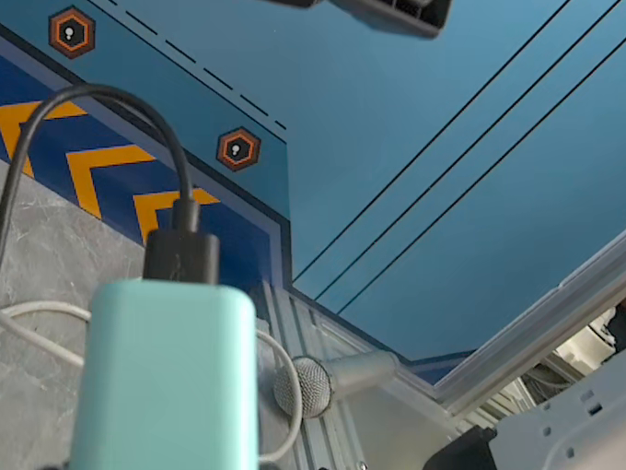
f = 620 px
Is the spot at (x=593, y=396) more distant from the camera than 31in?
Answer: No
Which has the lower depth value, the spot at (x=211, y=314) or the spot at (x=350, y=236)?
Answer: spot at (x=211, y=314)
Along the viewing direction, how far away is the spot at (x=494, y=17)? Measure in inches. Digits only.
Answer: 24.1
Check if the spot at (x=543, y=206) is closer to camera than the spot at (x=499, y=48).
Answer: No
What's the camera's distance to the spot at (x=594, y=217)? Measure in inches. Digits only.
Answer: 30.3
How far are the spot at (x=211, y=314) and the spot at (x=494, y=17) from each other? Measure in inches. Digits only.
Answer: 22.9
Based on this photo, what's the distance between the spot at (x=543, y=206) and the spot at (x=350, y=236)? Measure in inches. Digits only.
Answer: 8.2
